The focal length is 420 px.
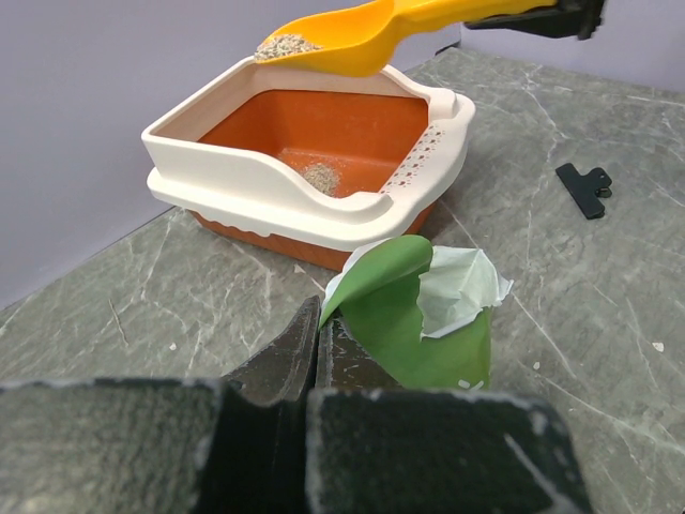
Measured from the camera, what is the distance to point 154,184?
1.784ft

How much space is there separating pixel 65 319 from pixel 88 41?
374mm

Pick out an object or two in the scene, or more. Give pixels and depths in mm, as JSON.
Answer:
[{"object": "open green bag", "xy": [412, 321], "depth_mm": 176}, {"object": "litter box", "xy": [246, 171], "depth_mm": 444}, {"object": "scoop", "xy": [353, 38], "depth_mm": 324}]

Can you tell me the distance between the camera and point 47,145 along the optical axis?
57.1cm

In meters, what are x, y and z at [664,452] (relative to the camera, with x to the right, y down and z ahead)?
(0.248, 0.148, 0.318)

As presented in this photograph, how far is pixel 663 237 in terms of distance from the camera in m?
0.449

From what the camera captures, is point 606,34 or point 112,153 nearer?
point 112,153

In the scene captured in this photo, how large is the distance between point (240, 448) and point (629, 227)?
0.544m

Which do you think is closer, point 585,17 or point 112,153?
point 585,17

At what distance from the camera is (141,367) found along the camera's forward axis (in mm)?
490

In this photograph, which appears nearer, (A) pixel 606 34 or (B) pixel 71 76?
(B) pixel 71 76

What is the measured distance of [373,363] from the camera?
9.0 centimetres

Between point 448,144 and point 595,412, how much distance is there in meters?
0.296

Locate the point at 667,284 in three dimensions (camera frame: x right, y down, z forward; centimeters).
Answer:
(32.4, 2.4, 41.1)

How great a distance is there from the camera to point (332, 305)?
131 mm

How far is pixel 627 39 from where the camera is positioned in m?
0.662

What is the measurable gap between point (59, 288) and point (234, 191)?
0.366m

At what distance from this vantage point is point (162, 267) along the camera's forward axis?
609 millimetres
